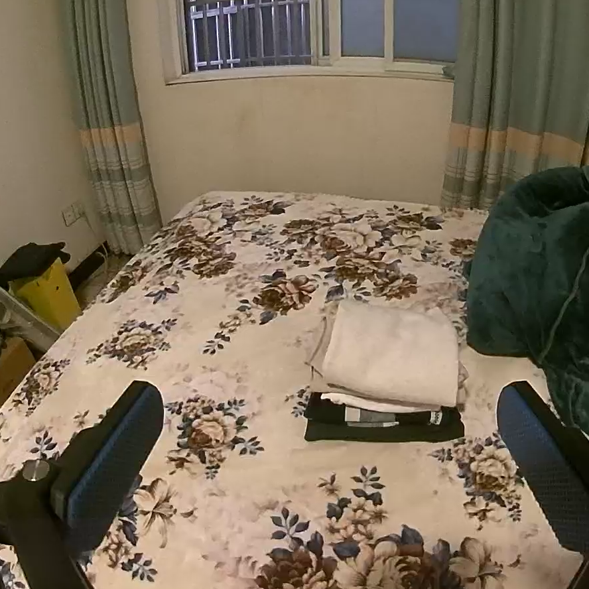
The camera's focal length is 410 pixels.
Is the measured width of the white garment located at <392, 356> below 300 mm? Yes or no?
Yes

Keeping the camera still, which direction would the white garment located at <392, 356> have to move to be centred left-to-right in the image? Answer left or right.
Left

